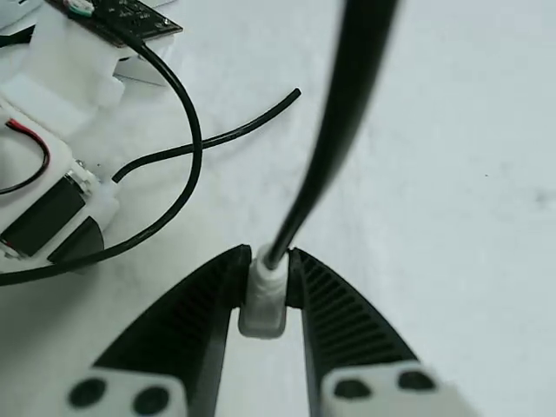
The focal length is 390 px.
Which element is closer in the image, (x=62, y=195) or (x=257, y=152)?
(x=62, y=195)

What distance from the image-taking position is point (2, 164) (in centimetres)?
13.4

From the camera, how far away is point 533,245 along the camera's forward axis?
230 millimetres

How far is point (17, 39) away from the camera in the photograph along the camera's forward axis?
0.811 ft

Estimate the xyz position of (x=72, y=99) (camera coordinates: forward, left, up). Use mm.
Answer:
(151, 83, 42)

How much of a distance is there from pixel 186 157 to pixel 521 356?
0.222 metres

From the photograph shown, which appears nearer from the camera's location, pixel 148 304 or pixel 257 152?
pixel 148 304

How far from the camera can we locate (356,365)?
83 millimetres

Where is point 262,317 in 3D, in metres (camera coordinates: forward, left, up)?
(0.126, 0.008, -0.035)

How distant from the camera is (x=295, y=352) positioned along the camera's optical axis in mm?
213

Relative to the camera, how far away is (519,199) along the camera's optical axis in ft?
0.776

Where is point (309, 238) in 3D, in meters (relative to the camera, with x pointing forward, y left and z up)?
(0.227, -0.013, -0.017)

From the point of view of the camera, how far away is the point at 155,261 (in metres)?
0.222

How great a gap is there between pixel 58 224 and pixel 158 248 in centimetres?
7.6

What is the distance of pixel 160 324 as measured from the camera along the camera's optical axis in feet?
0.309

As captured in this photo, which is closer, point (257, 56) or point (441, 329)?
point (441, 329)

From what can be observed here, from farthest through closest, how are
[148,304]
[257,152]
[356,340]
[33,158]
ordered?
[257,152], [148,304], [33,158], [356,340]

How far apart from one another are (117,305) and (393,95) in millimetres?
207

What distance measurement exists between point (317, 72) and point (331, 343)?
0.202m

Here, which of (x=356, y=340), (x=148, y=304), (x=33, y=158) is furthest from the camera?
(x=148, y=304)

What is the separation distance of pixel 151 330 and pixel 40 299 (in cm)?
16.3

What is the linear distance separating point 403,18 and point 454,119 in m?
0.078

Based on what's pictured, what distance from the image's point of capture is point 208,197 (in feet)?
0.760
